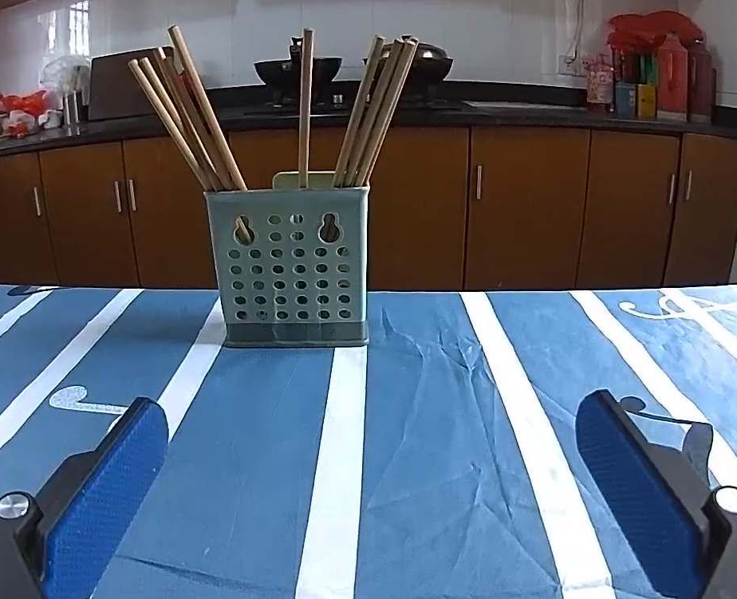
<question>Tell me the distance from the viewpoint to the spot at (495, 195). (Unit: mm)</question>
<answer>About 1538mm.</answer>
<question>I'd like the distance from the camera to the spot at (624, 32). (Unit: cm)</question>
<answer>About 168cm.</answer>
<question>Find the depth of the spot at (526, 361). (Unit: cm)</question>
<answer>About 41cm.</answer>
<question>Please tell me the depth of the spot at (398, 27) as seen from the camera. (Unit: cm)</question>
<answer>About 182cm.</answer>
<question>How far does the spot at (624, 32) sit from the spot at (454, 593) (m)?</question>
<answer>About 2.22m.</answer>
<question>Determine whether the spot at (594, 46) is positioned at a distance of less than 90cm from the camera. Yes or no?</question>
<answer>No.</answer>
